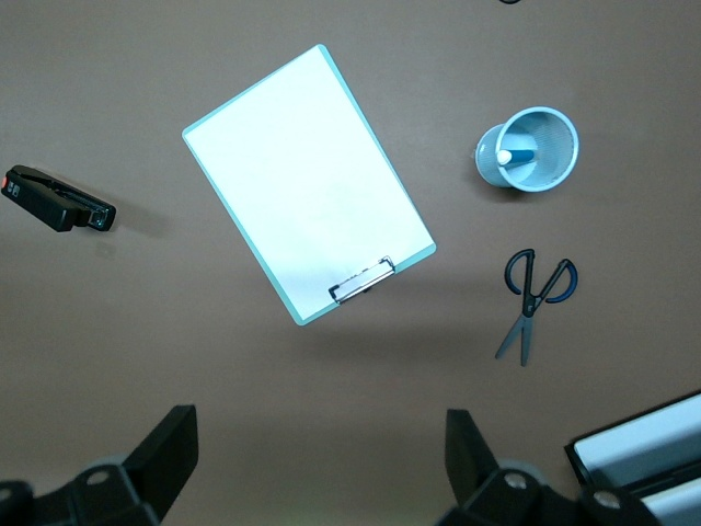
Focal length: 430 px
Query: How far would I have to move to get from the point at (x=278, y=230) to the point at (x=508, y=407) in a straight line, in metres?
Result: 0.409 metres
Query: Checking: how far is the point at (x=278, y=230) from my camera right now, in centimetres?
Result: 57.9 centimetres
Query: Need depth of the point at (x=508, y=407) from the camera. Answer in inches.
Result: 23.7 inches
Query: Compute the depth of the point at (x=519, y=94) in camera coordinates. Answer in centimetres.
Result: 53.9 centimetres
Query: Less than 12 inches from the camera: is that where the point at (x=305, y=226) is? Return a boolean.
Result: false
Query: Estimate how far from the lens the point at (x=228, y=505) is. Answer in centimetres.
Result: 64.8 centimetres
